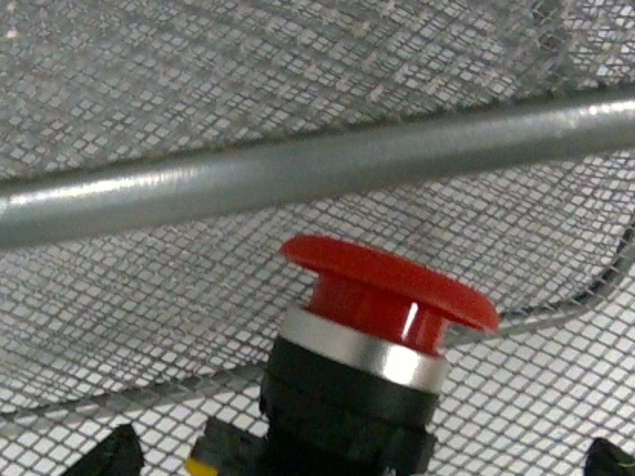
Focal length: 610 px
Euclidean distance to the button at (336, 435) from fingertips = 1 cm
